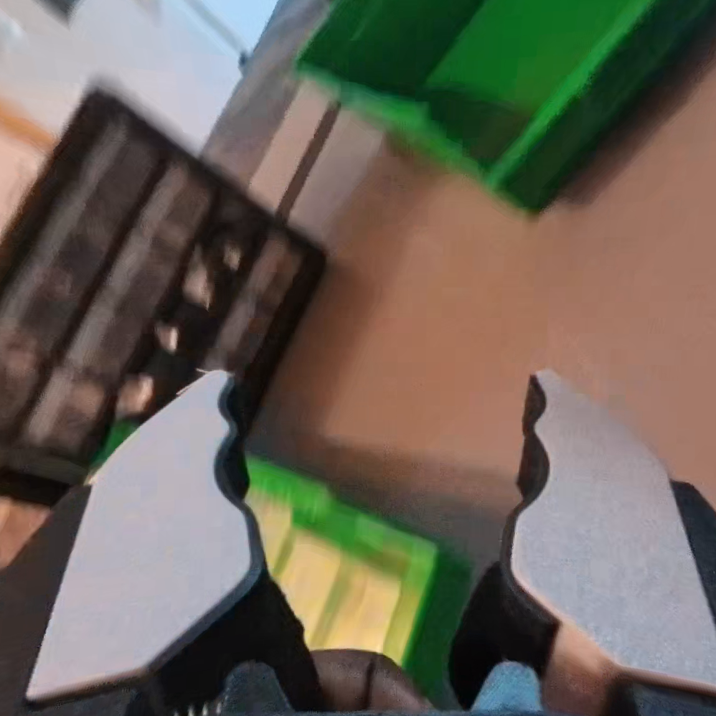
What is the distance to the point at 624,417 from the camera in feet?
0.708

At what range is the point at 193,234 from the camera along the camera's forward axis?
0.418m

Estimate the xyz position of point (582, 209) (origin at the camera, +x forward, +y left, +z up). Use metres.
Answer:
(0.290, -0.129, 0.083)

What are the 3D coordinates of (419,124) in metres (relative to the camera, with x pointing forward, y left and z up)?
(0.267, -0.033, 0.117)

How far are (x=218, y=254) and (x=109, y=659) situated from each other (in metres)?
0.398

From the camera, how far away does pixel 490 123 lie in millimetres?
396

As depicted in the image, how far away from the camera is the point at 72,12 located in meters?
4.187

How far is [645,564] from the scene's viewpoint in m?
0.068

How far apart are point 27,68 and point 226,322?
4.747 meters

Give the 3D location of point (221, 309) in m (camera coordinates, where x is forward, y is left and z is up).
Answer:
(0.437, 0.113, 0.038)

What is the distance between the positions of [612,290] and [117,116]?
1.132 ft

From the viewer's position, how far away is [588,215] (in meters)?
0.286

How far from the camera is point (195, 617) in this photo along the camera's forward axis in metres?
0.064

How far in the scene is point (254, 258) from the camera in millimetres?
447

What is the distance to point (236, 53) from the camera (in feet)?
16.105
